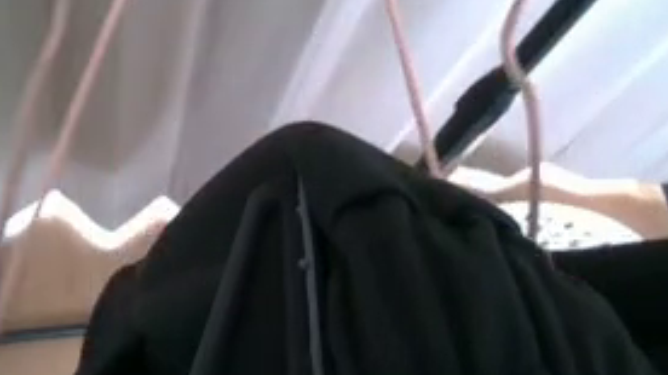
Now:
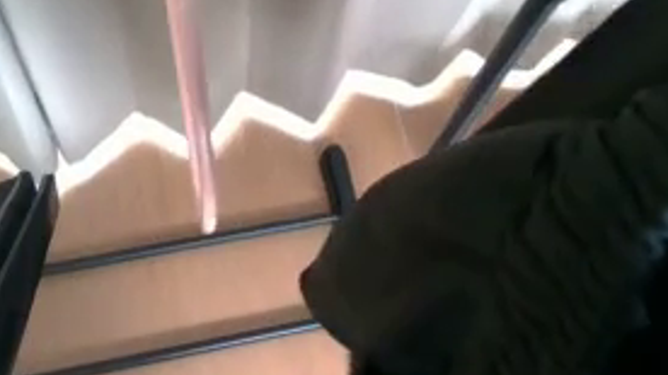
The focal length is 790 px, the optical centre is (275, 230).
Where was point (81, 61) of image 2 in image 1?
[9, 144]
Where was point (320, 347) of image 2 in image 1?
out of view
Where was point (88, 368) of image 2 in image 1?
out of view
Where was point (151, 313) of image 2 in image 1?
out of view
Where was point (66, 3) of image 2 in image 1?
[5, 91]
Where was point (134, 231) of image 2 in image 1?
[38, 309]
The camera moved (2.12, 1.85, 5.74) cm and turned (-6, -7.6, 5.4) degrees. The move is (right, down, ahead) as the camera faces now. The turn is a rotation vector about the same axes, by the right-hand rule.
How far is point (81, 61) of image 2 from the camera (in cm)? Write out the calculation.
Same point in image 1: (9, 144)
Lens distortion: small
Corrected for the turn = (9, 144) rotated by (6, 7.6, -5.4) degrees = (108, 84)
Disparity in x = 108 - 81 = 27 px
Pixels from centre = 108 - 275 = -167 px
Depth = (focal length * move right - pixels from centre * move ahead) / disparity = (790 * 2.12 - (-167) * 5.74) / 27 = (1674.8 - (-958.58)) / 27 = 2633.38 / 27 = 97.5 cm
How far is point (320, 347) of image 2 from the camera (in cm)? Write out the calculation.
Same point in image 1: out of view, so can't triangulate
Estimated depth ~ 119.3 cm
